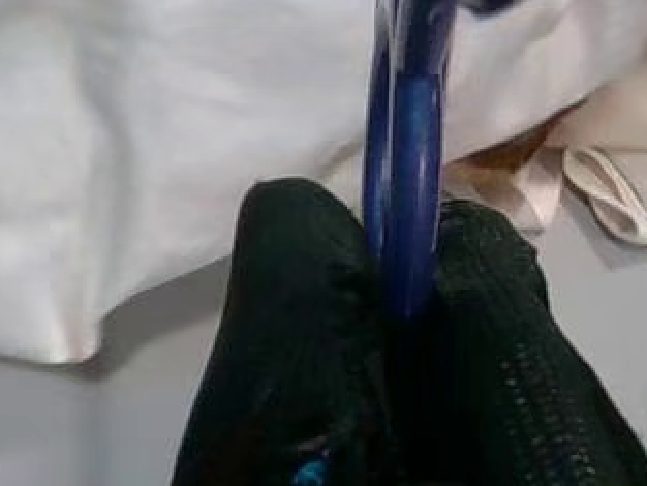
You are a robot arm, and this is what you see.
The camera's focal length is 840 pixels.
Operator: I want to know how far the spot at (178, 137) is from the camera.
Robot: 0.208 meters
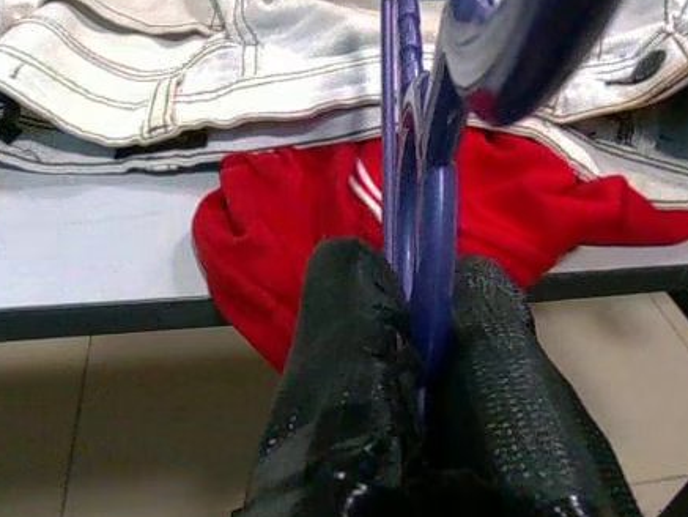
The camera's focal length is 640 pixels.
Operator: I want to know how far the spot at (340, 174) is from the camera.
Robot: 0.252 meters
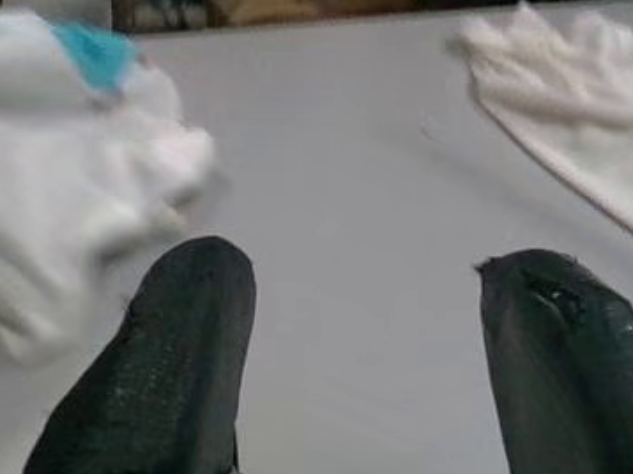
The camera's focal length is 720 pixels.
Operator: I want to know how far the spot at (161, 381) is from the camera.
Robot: 0.066 meters
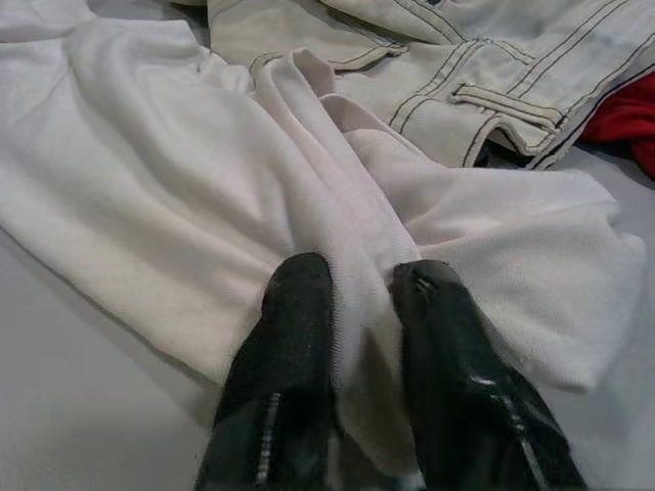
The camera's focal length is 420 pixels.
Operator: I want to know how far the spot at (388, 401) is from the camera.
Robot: 0.086 meters
